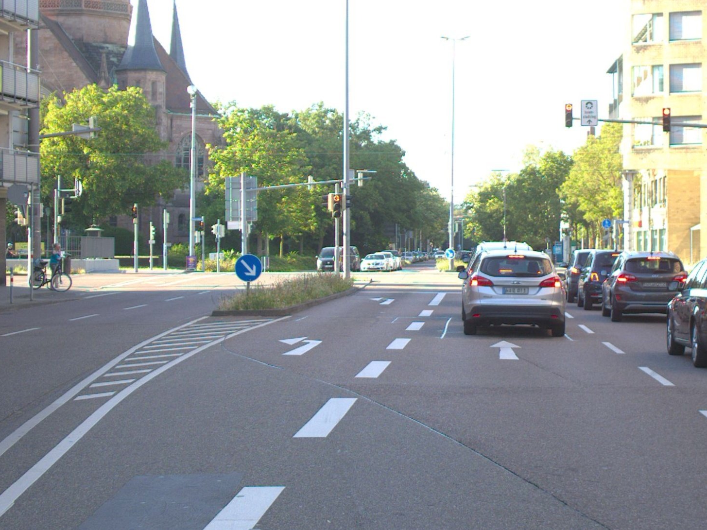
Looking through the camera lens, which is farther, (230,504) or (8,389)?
(8,389)

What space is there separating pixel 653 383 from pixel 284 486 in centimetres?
899

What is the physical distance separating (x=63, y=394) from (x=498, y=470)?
6.95 meters

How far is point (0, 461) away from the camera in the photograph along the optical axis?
11.6m

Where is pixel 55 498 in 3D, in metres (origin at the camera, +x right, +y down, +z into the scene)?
(-1.76, 1.37, 9.87)

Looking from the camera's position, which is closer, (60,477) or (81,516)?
(81,516)

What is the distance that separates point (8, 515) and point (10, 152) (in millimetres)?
50923

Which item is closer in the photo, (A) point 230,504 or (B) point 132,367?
(A) point 230,504

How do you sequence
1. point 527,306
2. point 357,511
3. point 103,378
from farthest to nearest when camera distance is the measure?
point 527,306 → point 103,378 → point 357,511

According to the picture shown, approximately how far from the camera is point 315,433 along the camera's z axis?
12.9m

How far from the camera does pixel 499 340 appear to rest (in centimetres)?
2660

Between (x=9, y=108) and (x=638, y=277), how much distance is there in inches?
1182

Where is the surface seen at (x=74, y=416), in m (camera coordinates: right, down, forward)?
(-2.41, 1.30, 14.43)

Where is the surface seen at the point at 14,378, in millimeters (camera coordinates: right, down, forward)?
(-3851, 1278, 19003)

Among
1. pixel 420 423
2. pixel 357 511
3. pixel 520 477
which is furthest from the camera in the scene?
pixel 420 423

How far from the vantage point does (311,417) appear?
46.3ft

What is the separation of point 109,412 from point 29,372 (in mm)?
5139

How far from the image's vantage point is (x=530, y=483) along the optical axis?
10343 millimetres

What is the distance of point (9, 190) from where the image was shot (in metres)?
57.1

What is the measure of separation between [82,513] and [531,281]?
19207mm

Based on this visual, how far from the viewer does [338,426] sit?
13.4 metres

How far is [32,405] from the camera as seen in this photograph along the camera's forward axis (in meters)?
15.6

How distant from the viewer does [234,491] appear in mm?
10063
